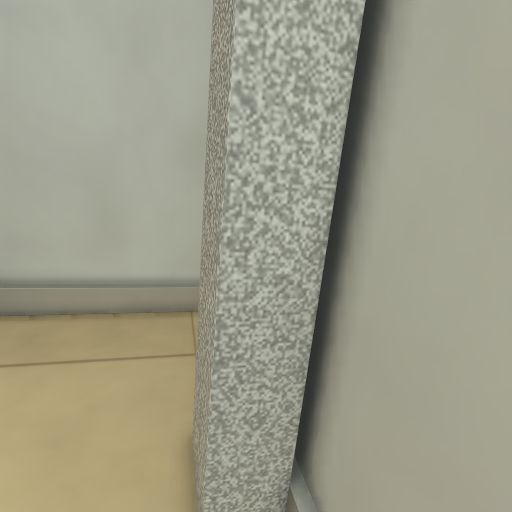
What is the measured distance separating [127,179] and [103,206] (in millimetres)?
98

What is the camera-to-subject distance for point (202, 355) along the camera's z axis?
374 mm

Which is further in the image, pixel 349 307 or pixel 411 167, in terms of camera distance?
pixel 349 307

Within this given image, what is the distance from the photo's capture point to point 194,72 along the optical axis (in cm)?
79.5

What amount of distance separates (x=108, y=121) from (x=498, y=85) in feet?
2.746

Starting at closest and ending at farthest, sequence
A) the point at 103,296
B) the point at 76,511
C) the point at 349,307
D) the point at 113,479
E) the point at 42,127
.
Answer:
the point at 349,307
the point at 76,511
the point at 113,479
the point at 42,127
the point at 103,296

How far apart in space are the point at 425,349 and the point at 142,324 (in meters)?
0.780

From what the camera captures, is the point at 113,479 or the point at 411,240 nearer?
the point at 411,240

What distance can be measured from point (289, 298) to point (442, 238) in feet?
0.459

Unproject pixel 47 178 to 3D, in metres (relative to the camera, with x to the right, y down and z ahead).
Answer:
(-0.531, -0.197, 0.779)

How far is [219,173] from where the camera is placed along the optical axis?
267mm

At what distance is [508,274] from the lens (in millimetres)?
149

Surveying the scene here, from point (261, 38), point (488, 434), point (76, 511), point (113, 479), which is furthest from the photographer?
point (113, 479)

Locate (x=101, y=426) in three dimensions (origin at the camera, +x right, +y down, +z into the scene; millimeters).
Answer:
(-256, 282, 507)

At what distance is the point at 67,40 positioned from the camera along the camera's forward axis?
0.714 meters

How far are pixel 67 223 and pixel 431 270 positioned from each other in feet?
2.894

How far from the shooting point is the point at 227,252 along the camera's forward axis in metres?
0.260

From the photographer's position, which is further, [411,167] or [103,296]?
[103,296]

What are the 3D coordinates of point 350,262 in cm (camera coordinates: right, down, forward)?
(8.7, 0.6, 28.1)

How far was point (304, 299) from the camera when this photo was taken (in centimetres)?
29.2

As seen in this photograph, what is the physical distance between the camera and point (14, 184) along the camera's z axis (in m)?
0.765

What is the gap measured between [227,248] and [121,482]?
39.2cm

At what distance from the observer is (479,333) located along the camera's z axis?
162 mm
